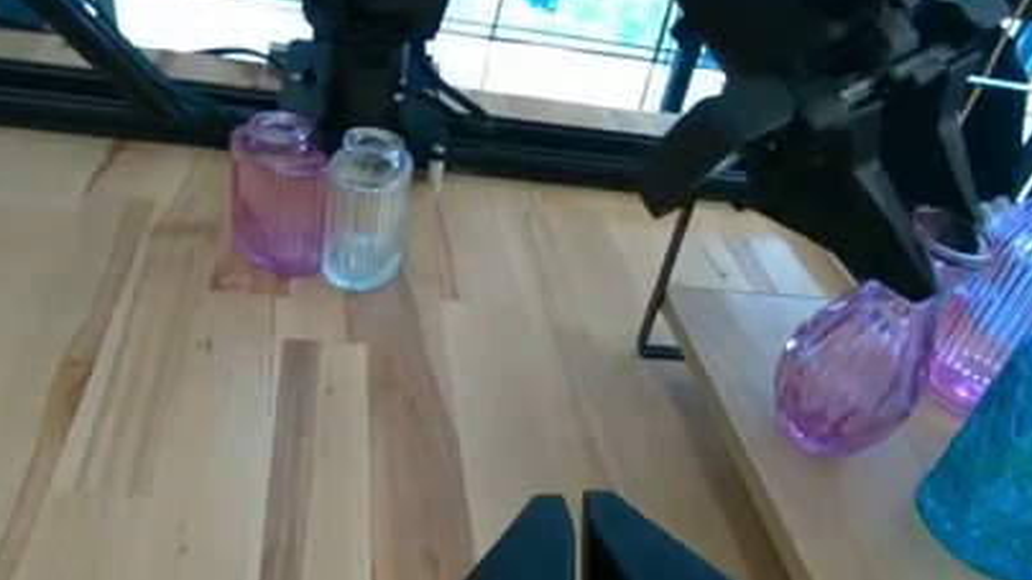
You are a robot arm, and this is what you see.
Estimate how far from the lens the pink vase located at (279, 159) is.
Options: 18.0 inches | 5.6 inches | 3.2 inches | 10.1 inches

18.0 inches

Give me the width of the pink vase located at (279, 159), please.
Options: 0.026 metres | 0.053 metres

0.053 metres

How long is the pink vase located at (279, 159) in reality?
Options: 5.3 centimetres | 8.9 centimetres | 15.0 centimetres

8.9 centimetres

